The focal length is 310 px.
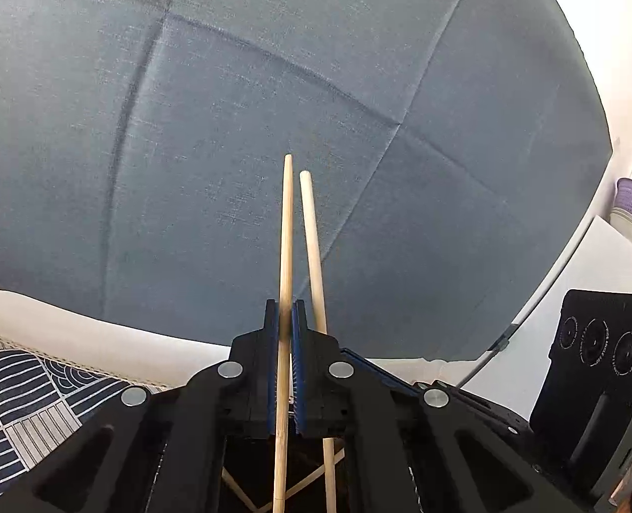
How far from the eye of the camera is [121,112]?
16.9 cm

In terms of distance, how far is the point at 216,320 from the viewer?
322 millimetres

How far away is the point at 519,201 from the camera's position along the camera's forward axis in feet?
1.21

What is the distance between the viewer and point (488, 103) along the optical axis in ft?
0.86

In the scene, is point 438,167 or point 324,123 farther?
point 438,167

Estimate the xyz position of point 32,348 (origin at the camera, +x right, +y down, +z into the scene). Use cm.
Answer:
(-28.0, 10.3, 20.3)

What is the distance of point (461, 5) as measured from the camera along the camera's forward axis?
193mm

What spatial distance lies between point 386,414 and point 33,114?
0.28 m

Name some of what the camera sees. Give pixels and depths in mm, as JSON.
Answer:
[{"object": "grey-blue cloth backdrop", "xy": [233, 107], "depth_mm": 197}]

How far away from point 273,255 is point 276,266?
14mm

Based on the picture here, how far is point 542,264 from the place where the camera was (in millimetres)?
524

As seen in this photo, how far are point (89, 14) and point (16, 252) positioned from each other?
0.23 meters

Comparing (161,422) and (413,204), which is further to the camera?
(413,204)

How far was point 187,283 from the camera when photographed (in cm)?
28.0

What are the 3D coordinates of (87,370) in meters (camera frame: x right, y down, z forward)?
(-0.223, 0.121, 0.231)

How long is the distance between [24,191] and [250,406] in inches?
10.43

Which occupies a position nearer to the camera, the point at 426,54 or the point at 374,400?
the point at 374,400

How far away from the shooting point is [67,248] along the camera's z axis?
215 millimetres
